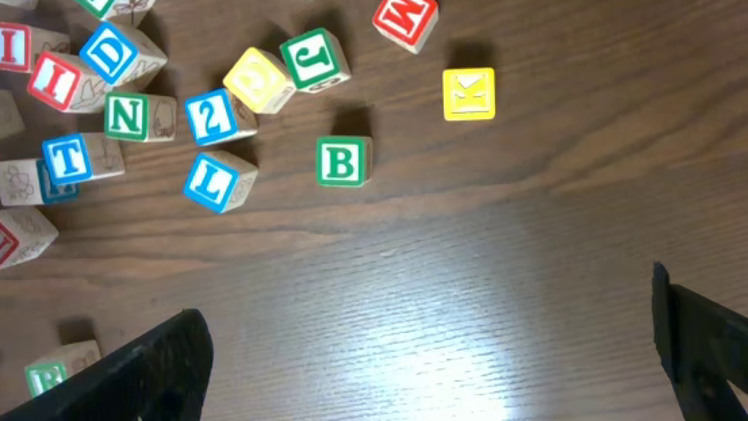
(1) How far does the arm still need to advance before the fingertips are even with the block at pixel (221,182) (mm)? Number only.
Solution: 181
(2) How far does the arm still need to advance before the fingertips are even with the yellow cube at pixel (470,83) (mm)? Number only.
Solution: 189
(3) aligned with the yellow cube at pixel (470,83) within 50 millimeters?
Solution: Yes.
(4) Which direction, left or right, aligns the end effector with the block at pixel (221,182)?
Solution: left
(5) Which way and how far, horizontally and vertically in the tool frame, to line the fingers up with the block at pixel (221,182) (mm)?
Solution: 128 left / 49 down
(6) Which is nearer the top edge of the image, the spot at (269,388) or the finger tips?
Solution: The finger tips.
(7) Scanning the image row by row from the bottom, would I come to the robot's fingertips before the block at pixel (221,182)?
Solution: Yes.
